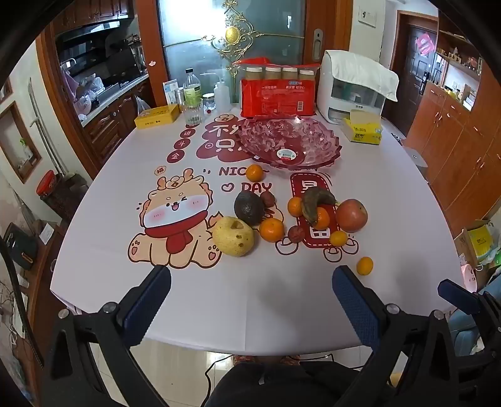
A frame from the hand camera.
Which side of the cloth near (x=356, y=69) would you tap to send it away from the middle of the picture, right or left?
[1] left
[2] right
1
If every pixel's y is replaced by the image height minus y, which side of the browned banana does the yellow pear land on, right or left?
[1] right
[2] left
2
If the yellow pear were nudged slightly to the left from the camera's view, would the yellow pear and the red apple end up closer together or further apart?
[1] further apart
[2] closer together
1
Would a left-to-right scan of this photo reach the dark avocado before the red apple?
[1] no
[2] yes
2
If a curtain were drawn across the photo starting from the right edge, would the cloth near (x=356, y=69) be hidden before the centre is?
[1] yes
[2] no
1
